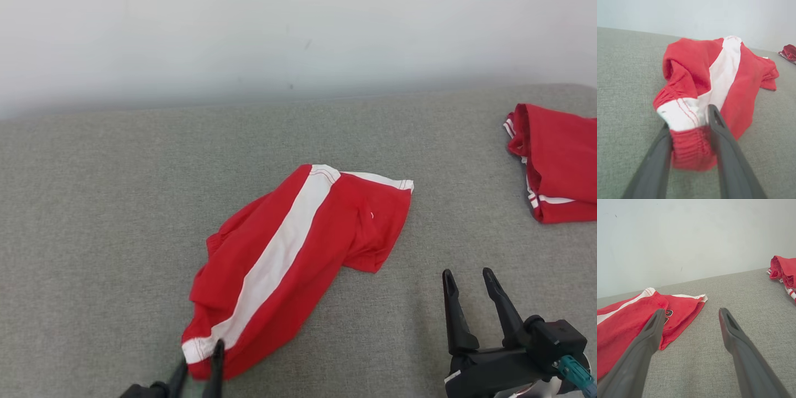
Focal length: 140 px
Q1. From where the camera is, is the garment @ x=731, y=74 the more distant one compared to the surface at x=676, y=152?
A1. yes

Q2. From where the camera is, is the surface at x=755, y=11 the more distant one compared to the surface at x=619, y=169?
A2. yes

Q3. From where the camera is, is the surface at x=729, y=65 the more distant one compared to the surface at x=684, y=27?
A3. no

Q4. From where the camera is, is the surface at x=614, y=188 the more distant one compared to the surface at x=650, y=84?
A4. no

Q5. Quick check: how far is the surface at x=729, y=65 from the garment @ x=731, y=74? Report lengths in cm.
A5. 1.8

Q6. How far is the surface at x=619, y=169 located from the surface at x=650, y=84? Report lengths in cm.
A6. 11.5

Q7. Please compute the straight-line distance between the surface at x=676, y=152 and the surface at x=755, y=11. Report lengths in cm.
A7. 71.2

